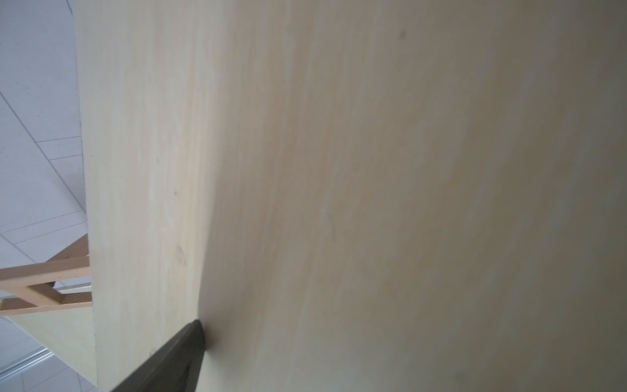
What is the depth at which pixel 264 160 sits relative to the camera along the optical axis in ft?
0.221

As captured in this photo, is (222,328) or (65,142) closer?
(222,328)

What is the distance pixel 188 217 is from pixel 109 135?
7.7cm

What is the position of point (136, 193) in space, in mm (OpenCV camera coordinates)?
(-88, -5, 114)

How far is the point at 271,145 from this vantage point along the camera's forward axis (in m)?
0.065

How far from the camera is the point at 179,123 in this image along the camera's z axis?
3.44 inches

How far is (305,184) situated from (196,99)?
2.08 inches

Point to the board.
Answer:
(373,170)

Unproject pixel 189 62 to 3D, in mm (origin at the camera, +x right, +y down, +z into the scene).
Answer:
(-41, -47, 78)

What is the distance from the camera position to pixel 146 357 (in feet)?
0.430

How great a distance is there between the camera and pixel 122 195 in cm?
12.3

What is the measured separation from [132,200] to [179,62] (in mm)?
75

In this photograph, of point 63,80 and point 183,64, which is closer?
point 183,64

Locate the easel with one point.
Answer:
[43, 285]

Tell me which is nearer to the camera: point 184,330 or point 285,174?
point 285,174

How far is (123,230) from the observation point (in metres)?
0.127

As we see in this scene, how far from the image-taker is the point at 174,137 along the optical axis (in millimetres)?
90

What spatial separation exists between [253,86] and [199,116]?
1.10 inches

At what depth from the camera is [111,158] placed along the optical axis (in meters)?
0.123
